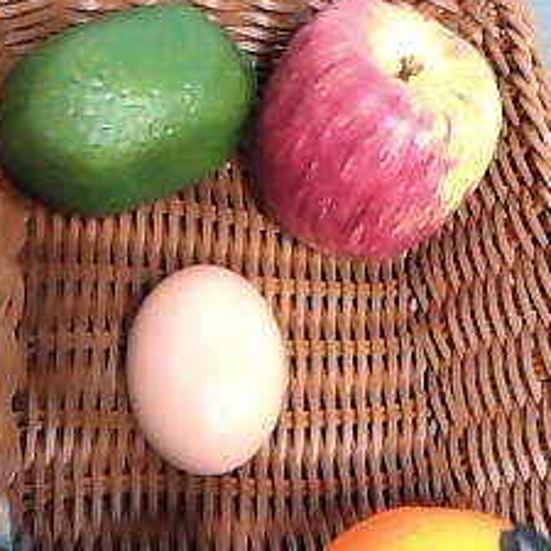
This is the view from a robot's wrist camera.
- Between saying the basket located at [454, 368] is on the photo's right and saying it is on the photo's left, which is the mistake, the second or the first?
= the second
- Taking min over x of the image's centre point and the basket located at [454, 368], which would be picked, the centre or the object?
= the centre
